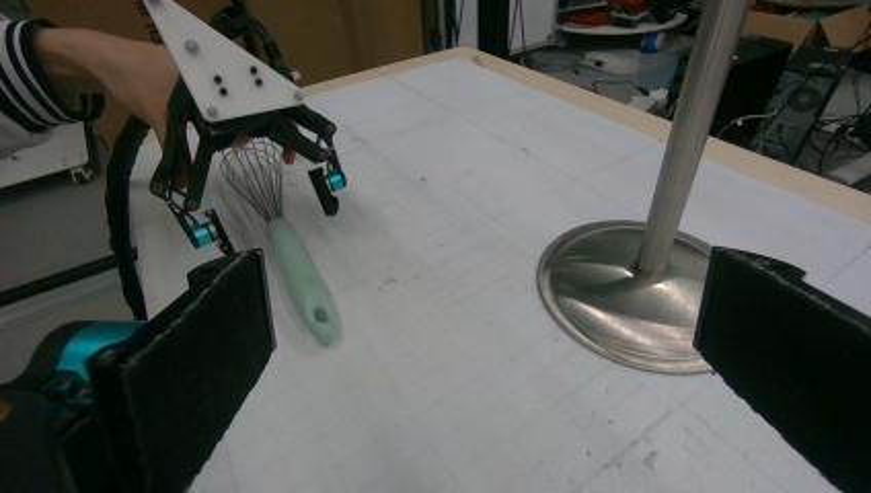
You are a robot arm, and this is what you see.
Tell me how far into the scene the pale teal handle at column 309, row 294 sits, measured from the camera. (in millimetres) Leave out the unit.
302
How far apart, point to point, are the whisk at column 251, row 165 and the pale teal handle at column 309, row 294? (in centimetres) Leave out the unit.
25.3
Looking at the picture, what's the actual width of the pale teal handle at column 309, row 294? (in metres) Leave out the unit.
0.026
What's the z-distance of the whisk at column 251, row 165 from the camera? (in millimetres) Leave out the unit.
490
